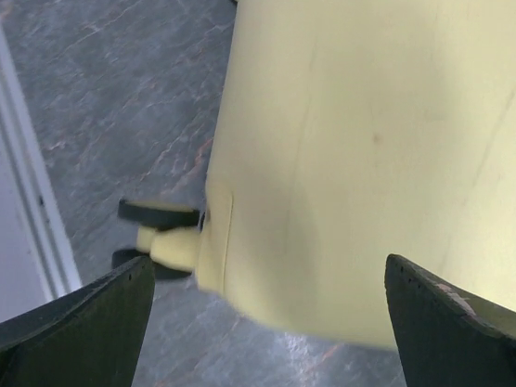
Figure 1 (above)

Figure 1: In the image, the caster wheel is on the left.
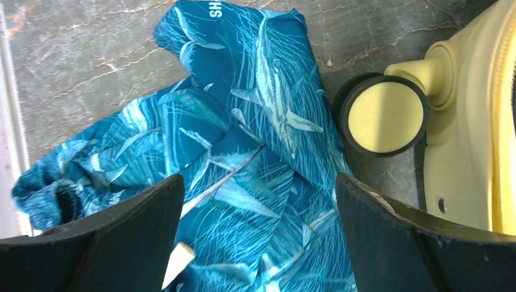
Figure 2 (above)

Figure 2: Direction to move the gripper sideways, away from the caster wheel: left.
